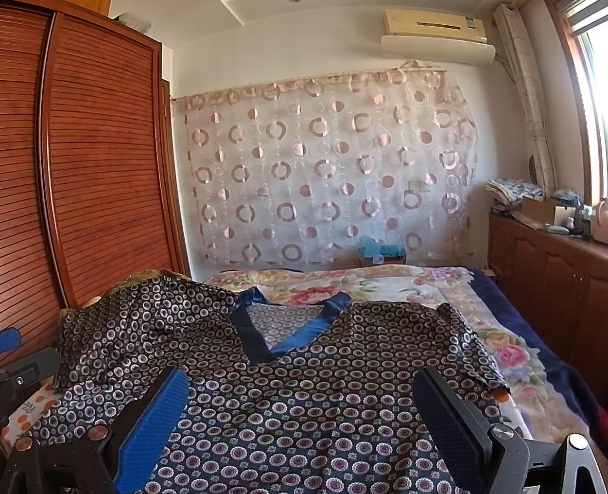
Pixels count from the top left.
**Question:** Find a floral cover. Give the pixel, then the depth in m.
**Answer:** (x=399, y=282), 1.4 meters

**Question:** Distance from pixel (x=320, y=58) to pixel (x=225, y=195)? No need to be exact.
**Answer:** It's about 1.3 meters.

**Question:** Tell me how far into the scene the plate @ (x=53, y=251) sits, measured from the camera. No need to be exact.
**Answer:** There isn't a plate in this view.

**Question:** Nearer to camera: pixel (x=428, y=461), or pixel (x=84, y=412)?
**Answer:** Pixel (x=428, y=461).

